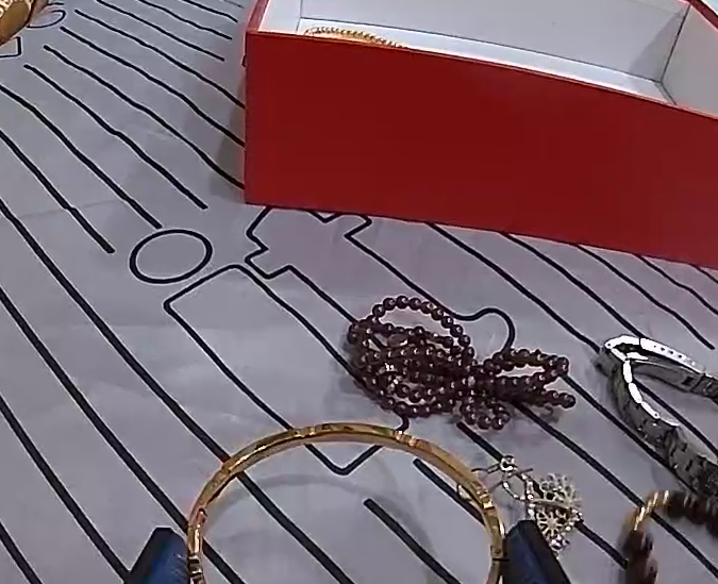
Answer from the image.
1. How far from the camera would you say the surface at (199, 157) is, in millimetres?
241 mm
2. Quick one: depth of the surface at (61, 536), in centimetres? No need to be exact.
14 cm
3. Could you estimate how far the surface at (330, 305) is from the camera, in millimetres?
197 mm
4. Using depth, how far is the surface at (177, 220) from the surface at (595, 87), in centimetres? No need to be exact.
14 cm
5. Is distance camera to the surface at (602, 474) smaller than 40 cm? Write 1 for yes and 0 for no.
1
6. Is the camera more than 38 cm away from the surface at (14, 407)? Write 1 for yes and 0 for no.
0
